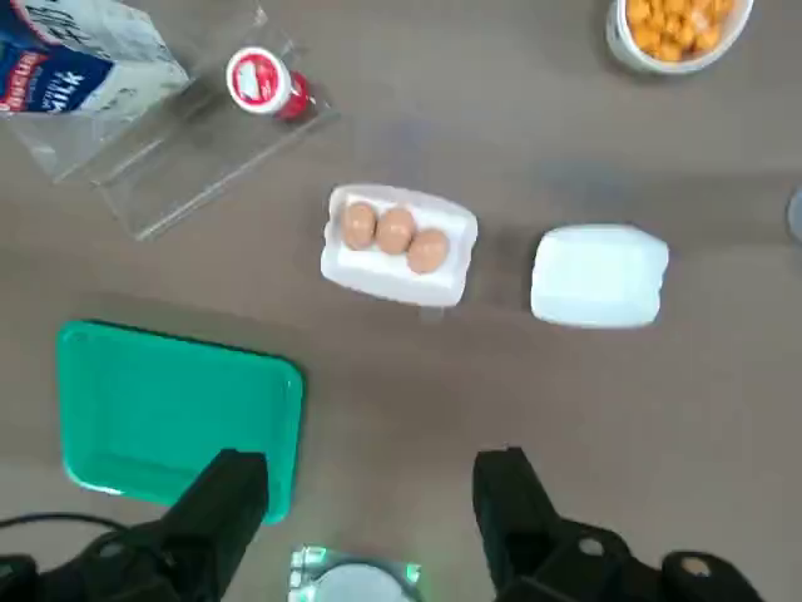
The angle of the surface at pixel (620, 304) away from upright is 78°.
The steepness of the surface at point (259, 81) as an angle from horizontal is 6°.
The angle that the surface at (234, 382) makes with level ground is 0°.
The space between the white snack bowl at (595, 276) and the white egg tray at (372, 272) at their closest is 2.8 inches.
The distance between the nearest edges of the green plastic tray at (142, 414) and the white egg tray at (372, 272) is 5.2 inches.
